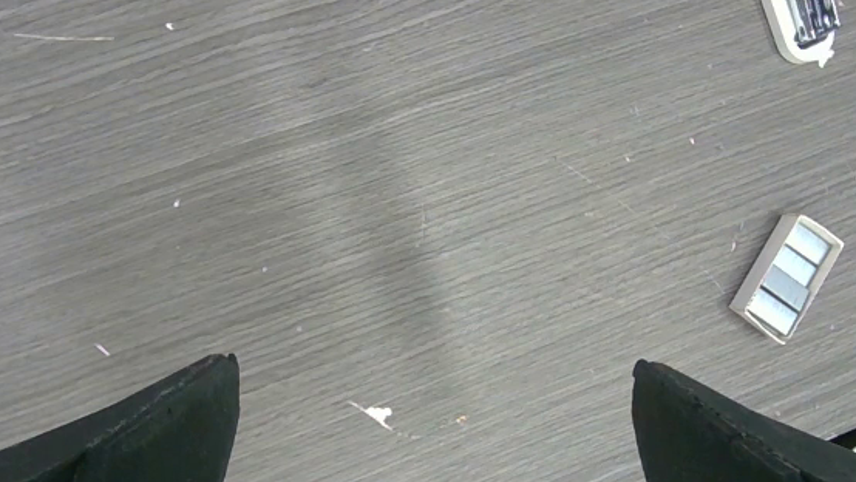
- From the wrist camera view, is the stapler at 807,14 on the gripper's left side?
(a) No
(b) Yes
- a
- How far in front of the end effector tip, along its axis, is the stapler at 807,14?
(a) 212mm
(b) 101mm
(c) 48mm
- a
